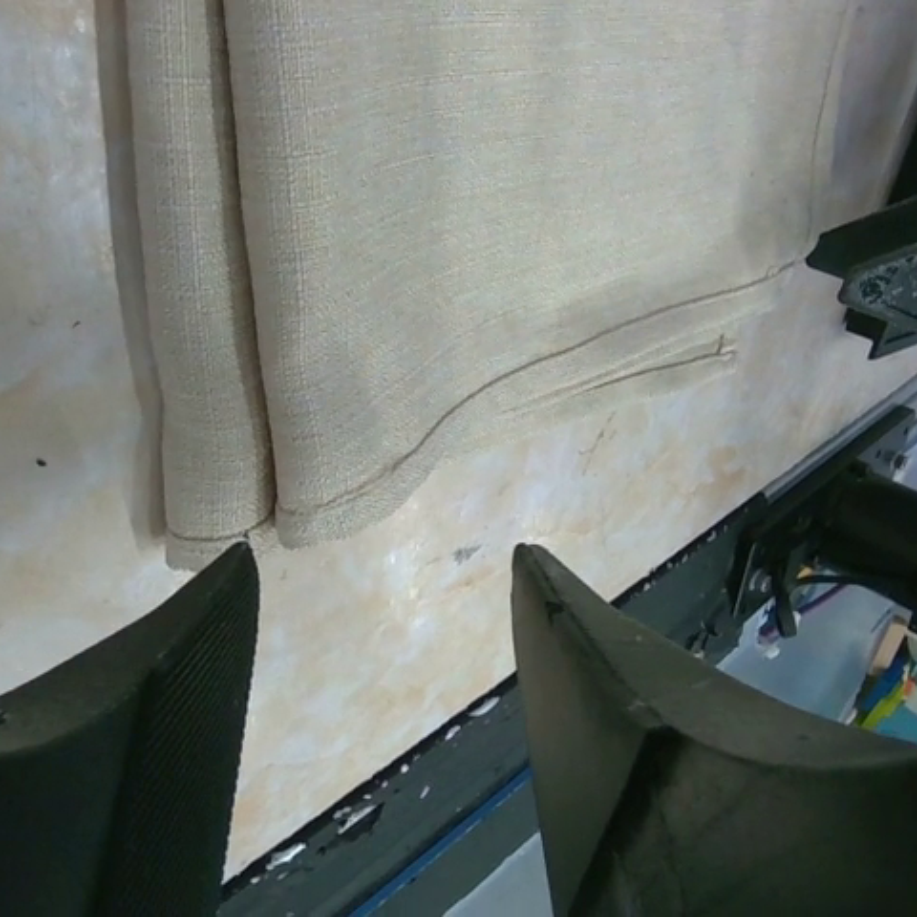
Q1. Give the depth of the cloth at (476, 190) relative to the camera.
A1. 19.9cm

Q2. does the gripper need to shift left to line up with the cloth at (476, 190)
Answer yes or no.
A2. no

